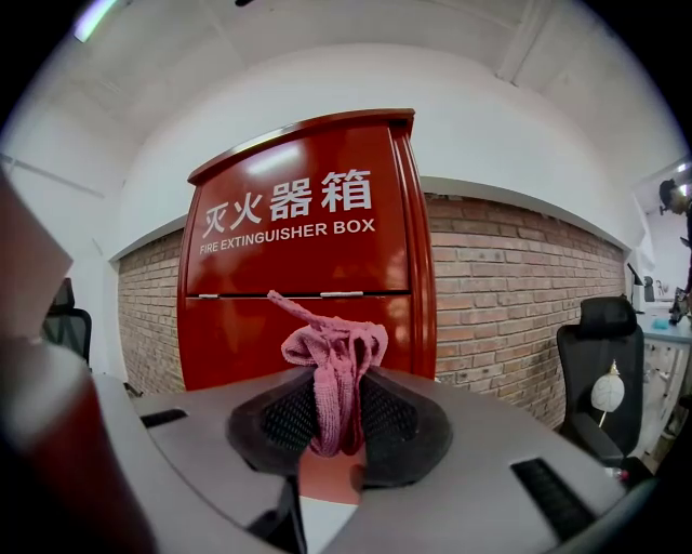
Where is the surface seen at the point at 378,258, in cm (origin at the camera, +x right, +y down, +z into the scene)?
(3.1, -2.3, 13.7)

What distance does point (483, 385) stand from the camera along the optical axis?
1.619 ft

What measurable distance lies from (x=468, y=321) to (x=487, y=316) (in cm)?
9.1

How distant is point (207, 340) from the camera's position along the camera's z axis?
6.58 inches

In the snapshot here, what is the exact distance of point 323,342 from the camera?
0.313 feet

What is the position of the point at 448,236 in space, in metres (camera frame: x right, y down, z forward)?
(0.405, -0.187, 0.556)

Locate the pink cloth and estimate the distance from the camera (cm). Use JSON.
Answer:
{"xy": [331, 356], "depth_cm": 9.1}

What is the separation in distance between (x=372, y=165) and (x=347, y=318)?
0.150 meters

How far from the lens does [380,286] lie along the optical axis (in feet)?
0.447

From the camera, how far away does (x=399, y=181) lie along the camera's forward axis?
0.449ft

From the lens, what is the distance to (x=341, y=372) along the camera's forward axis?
87 mm

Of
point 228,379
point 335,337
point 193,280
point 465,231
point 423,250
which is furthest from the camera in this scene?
point 465,231

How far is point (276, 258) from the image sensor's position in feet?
0.505

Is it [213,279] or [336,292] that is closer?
[336,292]

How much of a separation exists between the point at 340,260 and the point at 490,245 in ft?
2.415

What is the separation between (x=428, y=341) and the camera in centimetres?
12.6

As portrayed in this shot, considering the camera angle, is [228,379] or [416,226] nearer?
[416,226]

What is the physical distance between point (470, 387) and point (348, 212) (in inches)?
31.24
